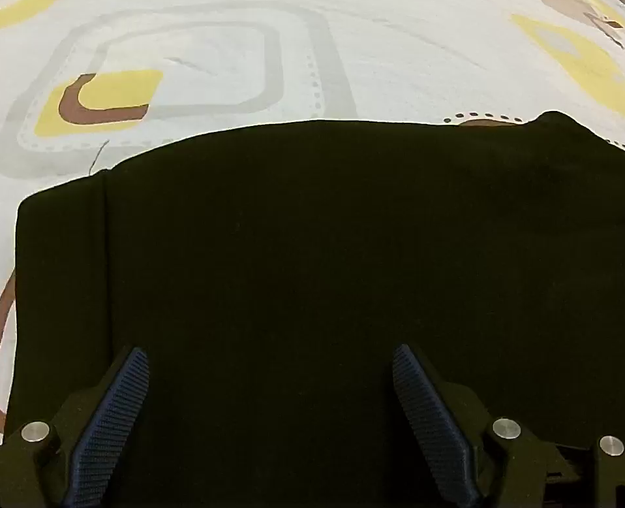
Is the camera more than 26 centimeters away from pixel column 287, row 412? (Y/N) N
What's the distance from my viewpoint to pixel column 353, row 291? 14.2 centimeters
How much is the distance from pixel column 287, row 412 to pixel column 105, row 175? 12.0 centimeters
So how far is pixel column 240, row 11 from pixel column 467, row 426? 36.1 centimeters
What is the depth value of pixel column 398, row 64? 27.6 centimeters
